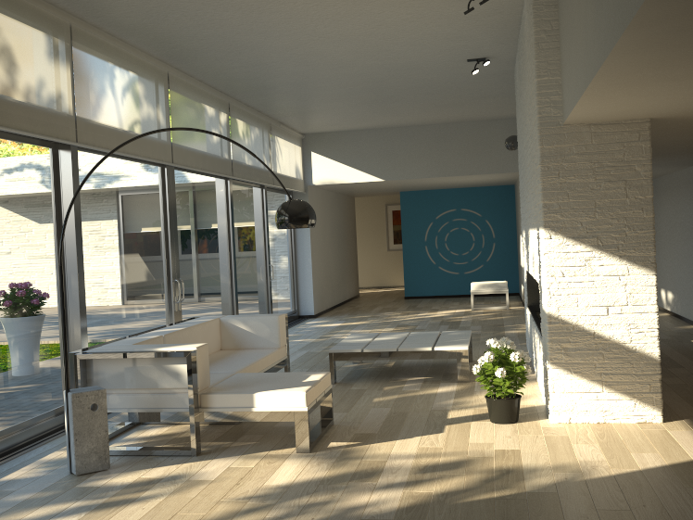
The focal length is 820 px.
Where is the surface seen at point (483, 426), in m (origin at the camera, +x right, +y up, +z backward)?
(0.90, -1.10, -5.44)

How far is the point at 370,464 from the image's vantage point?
4650 millimetres

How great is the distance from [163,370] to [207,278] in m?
3.89

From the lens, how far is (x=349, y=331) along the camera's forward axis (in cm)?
1144

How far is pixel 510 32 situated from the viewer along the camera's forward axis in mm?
7380

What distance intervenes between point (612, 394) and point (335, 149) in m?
8.72

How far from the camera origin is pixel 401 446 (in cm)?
503

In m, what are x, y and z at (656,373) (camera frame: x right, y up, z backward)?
(1.98, -0.72, -5.33)

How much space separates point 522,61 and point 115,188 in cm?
365

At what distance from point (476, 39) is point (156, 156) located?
10.3 ft

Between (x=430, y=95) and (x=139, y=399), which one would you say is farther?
(x=430, y=95)

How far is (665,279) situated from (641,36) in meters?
9.60

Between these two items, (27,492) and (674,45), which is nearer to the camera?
(674,45)

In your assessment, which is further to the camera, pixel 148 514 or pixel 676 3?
pixel 148 514

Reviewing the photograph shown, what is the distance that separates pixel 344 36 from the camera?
23.6 feet

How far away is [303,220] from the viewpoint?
5.47 metres

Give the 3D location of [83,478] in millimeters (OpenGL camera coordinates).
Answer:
(-1483, -1234, -4608)

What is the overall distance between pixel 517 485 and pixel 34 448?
3.15 m

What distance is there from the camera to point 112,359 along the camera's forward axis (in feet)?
16.9

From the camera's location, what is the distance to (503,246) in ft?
53.9

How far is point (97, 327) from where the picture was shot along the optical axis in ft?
21.1

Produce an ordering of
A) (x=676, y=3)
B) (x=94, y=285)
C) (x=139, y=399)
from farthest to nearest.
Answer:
(x=94, y=285) → (x=139, y=399) → (x=676, y=3)

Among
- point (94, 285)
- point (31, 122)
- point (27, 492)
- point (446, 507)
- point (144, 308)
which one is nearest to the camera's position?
point (446, 507)
